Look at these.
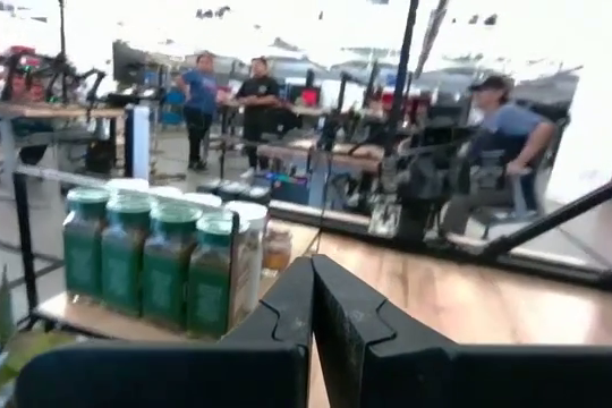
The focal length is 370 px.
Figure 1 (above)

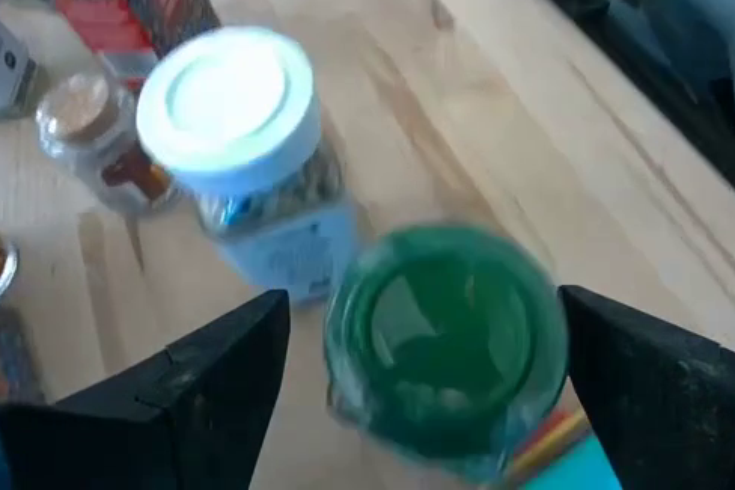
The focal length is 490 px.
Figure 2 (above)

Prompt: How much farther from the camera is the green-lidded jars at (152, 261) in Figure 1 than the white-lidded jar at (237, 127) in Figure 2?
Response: 184 mm

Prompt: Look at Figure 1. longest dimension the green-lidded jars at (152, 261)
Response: roughly 100 mm

